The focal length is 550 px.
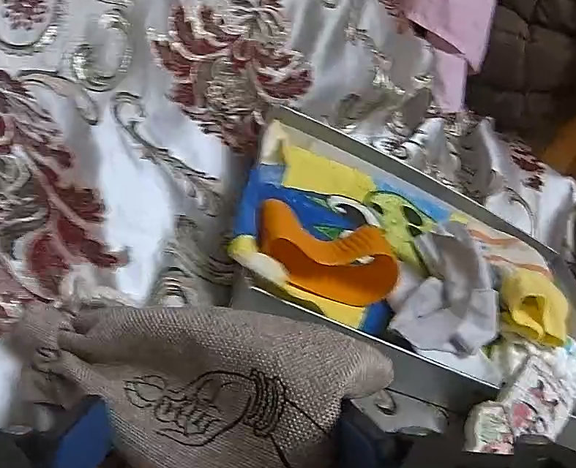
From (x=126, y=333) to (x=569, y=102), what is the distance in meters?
0.760

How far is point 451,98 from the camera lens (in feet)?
2.274

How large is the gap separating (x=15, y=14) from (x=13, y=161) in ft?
0.522

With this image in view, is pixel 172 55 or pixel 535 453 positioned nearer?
pixel 535 453

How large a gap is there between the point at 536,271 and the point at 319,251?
0.692 feet

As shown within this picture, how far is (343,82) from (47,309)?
1.321 ft

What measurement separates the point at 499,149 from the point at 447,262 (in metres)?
0.337

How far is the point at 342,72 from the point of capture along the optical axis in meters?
0.527

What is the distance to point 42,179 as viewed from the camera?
24.9 cm

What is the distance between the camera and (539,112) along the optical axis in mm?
728

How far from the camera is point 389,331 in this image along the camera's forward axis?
1.116 ft

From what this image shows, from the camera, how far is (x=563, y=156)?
0.725 meters

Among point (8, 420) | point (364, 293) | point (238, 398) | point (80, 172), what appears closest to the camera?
point (238, 398)

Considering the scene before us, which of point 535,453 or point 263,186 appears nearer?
point 535,453

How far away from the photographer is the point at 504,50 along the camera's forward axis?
2.330ft

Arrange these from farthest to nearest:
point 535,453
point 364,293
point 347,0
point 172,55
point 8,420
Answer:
1. point 347,0
2. point 172,55
3. point 364,293
4. point 8,420
5. point 535,453

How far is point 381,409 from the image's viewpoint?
0.289 metres

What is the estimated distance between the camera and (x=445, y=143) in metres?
0.594

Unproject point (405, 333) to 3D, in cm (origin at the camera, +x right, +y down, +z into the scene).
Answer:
(7.2, 5.9, 32.2)

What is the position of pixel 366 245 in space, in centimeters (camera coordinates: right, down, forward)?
(4.9, 0.7, 34.1)

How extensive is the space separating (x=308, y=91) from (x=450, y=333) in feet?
0.915

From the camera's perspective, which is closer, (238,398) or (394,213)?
(238,398)

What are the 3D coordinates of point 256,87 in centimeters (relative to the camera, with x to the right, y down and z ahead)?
(-2.7, -13.5, 49.3)
